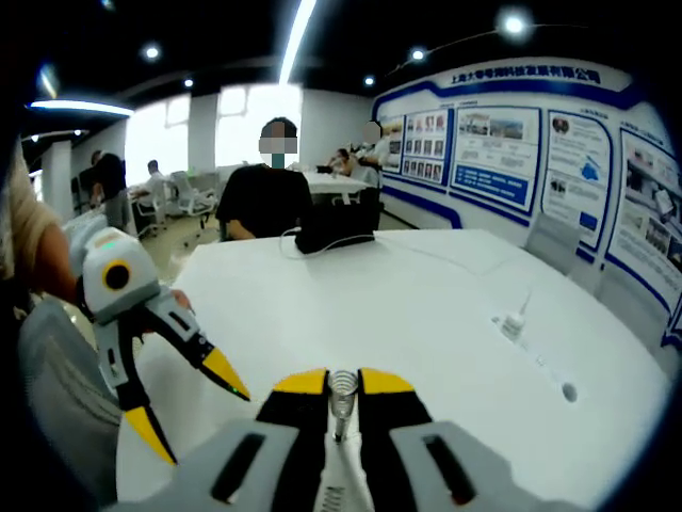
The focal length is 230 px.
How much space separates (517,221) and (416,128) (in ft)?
6.794

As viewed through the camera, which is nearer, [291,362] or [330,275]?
[291,362]

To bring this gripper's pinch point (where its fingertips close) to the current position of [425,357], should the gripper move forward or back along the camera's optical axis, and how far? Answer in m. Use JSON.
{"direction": "forward", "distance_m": 0.141}

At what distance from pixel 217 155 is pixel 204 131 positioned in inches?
24.38

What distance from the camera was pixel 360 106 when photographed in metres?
3.850

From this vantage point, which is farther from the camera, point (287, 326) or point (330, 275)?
point (330, 275)

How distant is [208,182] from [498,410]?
4.783m

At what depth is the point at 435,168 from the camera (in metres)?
2.619

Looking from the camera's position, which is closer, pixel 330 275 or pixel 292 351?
pixel 292 351

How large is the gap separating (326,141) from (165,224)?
359.6 centimetres

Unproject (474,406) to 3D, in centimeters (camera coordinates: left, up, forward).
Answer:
(-15.2, -16.7, 18.9)

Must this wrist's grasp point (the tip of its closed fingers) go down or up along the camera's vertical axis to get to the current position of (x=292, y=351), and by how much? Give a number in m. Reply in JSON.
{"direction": "down", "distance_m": 0.051}

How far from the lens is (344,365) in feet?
0.834

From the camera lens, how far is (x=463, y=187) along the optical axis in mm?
2241

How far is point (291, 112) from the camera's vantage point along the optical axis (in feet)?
11.658

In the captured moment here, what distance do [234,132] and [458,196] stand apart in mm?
4000

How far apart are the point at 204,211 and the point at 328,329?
261.1cm

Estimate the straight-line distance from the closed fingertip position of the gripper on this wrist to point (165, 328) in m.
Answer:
0.156

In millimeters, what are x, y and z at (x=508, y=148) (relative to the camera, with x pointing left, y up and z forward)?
(-1584, 1106, 1511)

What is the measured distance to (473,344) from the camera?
0.285 meters

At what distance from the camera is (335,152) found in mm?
4157

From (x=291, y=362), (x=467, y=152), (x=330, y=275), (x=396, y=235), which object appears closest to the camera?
(x=291, y=362)

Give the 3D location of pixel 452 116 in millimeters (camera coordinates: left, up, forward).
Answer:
(-1331, 1808, 2090)

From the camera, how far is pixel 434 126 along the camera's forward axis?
2.438 meters

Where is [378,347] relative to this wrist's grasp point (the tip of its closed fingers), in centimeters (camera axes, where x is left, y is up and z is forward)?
(-4.2, -5.0, 15.9)

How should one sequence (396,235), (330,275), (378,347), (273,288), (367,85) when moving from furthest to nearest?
(367,85) > (396,235) > (330,275) > (273,288) > (378,347)

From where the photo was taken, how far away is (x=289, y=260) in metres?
0.504
